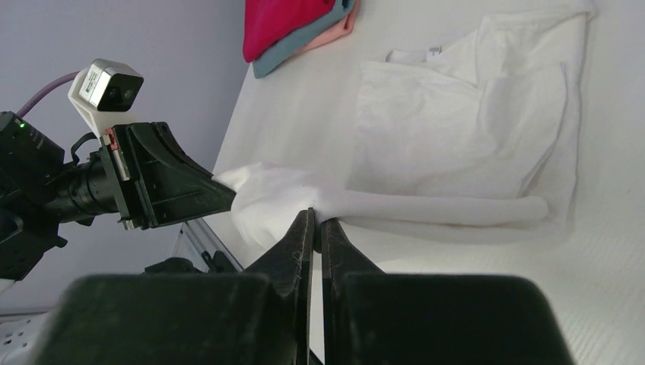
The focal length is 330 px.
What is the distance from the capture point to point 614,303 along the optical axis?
9.28 inches

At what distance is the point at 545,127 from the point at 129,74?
0.381 m

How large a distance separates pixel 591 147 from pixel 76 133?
79.5 centimetres

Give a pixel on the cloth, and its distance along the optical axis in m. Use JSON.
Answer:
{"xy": [456, 144], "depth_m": 0.345}

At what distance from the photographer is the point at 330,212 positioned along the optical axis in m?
0.136

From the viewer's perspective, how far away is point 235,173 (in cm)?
30.6

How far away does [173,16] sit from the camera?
663 millimetres

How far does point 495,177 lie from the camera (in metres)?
0.311

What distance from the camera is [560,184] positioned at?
0.273 meters

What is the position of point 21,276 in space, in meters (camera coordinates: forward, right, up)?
(0.341, -0.317, -0.097)

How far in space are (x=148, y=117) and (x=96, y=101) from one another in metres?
0.447

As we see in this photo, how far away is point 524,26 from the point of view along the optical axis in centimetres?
31.9

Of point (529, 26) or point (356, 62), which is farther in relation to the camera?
point (356, 62)

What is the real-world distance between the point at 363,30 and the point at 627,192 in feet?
1.233

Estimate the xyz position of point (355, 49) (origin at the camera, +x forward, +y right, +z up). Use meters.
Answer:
(0.490, 0.046, 0.201)

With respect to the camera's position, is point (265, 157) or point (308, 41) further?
point (265, 157)

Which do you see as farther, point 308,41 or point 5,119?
point 308,41

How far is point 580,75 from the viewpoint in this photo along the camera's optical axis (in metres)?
0.278
